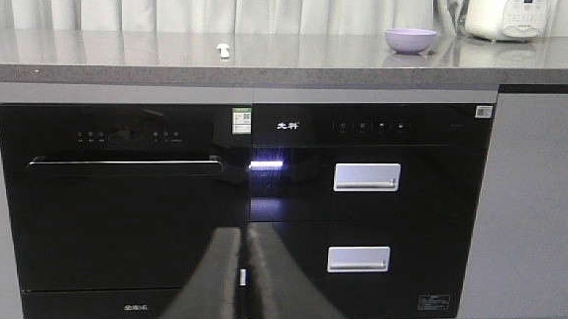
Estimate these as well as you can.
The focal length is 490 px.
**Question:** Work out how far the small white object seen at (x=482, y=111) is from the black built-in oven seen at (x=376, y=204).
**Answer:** Approximately 336 mm

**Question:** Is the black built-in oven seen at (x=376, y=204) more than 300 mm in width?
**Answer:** Yes

